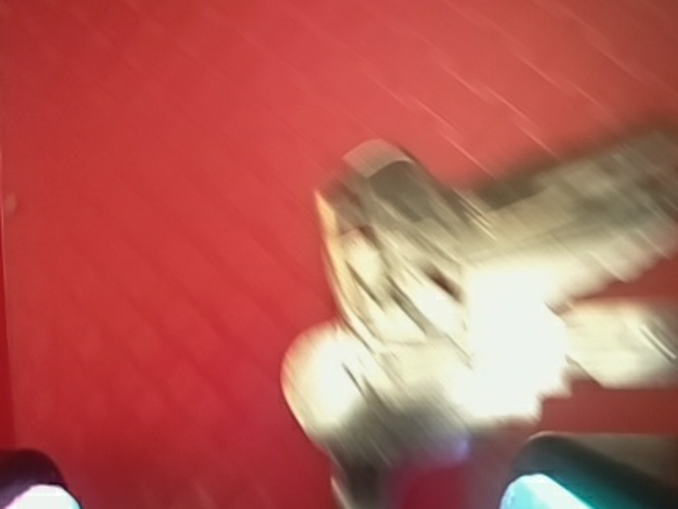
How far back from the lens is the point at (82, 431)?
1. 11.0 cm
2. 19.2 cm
1. 11.0 cm
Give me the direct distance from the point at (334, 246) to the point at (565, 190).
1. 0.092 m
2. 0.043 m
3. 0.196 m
2. 0.043 m
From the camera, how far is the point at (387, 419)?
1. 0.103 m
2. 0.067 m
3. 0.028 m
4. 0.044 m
1. 0.103 m
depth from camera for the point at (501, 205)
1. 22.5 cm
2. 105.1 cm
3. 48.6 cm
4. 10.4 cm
4. 10.4 cm
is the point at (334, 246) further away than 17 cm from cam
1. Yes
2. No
2. No
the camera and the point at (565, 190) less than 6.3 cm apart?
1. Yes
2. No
2. No
